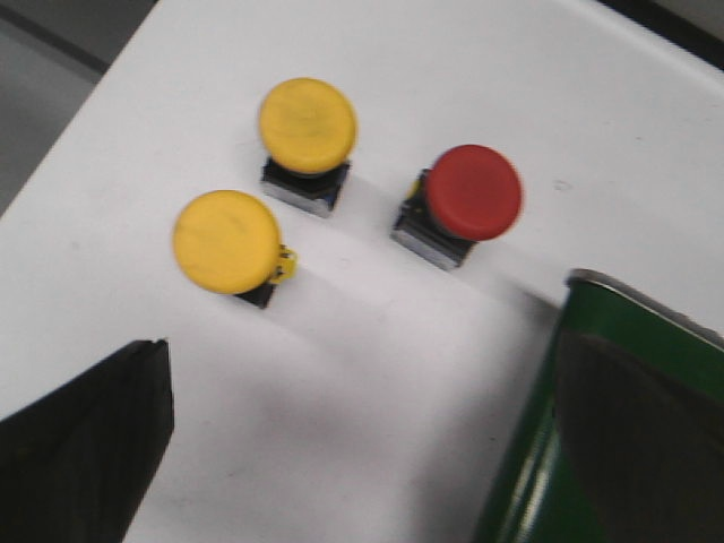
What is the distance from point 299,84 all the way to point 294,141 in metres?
0.024

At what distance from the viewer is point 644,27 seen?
13.13 inches

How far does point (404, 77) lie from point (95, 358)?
0.210m

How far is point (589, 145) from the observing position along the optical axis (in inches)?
12.23

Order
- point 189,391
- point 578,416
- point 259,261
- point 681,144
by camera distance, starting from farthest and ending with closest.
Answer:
point 681,144, point 189,391, point 259,261, point 578,416

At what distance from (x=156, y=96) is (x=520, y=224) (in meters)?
0.200

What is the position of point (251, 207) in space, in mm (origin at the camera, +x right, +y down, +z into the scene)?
(-41, -14, 204)

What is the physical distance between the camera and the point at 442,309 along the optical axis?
28.1 cm

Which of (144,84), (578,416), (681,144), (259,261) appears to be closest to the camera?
(578,416)

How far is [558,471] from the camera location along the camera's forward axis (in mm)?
202

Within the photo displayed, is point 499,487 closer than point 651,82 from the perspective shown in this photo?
Yes

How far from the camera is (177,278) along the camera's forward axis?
0.875 feet

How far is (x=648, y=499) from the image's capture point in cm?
7.7

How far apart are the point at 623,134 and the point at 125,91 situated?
0.270 metres

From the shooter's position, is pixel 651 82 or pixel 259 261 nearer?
pixel 259 261

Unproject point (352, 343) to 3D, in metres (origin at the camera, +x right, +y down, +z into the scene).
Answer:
(-0.005, 0.047, 0.272)

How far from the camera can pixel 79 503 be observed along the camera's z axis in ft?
0.232

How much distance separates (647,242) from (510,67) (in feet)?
0.401

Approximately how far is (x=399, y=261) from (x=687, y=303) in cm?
15.6

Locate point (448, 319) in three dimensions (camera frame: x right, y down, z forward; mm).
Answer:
(43, 37, 280)

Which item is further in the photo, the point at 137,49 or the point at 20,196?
the point at 137,49

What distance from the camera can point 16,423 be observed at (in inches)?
2.70

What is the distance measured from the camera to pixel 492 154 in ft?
0.721
